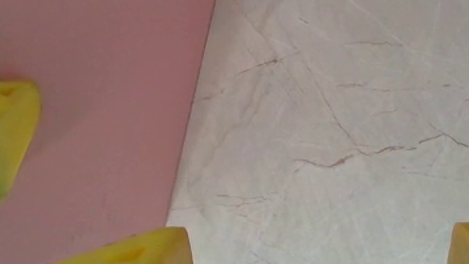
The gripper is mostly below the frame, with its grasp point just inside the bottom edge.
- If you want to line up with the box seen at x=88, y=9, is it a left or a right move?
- left
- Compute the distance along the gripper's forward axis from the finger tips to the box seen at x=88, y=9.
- approximately 12 cm
